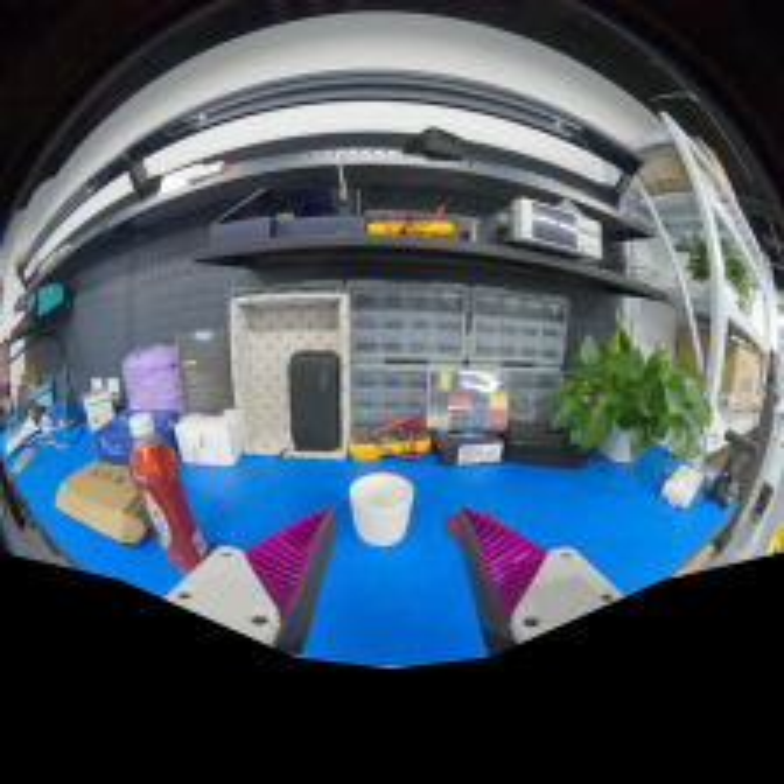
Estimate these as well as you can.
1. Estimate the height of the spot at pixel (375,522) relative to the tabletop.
2.3 inches
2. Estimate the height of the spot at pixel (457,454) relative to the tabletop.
1.0 inches
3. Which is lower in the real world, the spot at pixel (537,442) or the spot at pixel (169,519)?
The spot at pixel (537,442)
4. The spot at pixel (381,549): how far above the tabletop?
0.0 inches
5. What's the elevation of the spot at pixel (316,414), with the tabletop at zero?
4.1 inches
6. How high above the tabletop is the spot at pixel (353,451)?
1.0 inches
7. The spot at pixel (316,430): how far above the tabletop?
2.6 inches
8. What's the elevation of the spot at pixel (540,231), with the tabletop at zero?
19.2 inches
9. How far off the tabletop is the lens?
12.6 inches
